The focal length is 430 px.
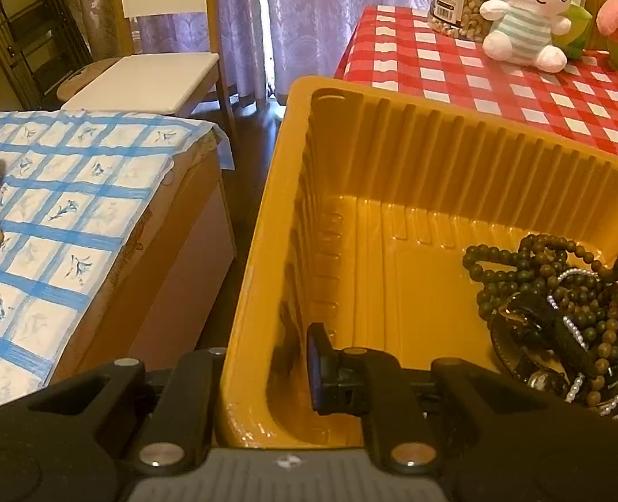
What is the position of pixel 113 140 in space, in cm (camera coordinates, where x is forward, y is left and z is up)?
(84.5, 42.5, 23.7)

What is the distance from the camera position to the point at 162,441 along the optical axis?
0.062 metres

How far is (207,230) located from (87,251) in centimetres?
38.1

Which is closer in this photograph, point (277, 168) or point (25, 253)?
point (277, 168)

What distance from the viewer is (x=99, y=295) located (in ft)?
1.989

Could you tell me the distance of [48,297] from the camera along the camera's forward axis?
0.586m

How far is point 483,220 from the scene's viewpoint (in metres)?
0.257

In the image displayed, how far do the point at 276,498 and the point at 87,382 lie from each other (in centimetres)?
4.7

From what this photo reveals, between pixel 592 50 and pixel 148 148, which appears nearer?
pixel 592 50

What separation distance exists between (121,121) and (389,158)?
845 mm

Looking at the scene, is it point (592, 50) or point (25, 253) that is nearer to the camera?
point (592, 50)

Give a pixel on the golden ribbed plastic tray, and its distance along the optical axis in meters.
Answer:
(415, 139), 0.230 meters

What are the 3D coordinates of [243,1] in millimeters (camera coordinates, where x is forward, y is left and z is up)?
(1392, 236, 925)

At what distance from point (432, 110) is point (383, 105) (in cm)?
2.7

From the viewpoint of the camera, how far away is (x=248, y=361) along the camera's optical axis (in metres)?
0.108

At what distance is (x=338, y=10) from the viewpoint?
1.372 m

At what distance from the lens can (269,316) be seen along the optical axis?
0.121 m

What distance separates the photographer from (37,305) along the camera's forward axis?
57.2cm
